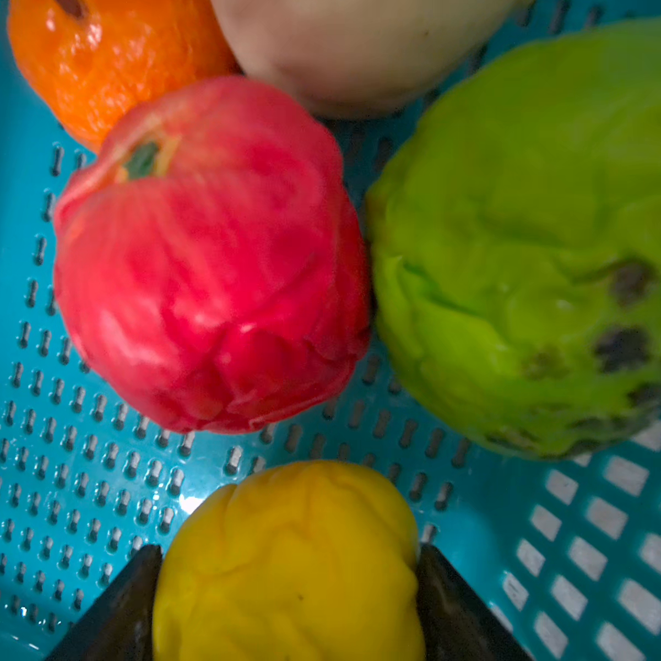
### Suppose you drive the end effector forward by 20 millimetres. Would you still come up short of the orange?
Yes

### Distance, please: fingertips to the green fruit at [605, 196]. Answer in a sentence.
The green fruit is located 93 millimetres from the end effector's fingertips.

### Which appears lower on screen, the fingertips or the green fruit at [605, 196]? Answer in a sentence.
The fingertips are lower in the image.

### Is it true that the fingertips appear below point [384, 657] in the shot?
No.

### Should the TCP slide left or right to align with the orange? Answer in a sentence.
Compared with the jaws, the orange is off to the left.

